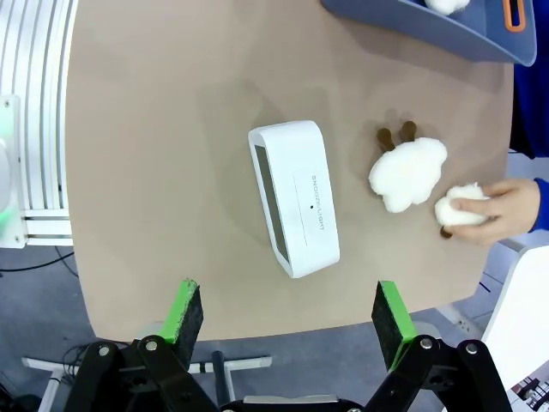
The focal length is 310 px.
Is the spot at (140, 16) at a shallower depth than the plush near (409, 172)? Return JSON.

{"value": true}

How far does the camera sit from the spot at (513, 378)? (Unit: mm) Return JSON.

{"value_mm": 726}

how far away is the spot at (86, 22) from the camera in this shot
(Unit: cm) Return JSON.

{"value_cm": 22}

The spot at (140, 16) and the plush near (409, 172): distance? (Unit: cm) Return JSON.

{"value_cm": 32}

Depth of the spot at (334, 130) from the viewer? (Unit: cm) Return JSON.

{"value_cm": 31}

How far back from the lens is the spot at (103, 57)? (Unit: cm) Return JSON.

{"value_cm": 24}

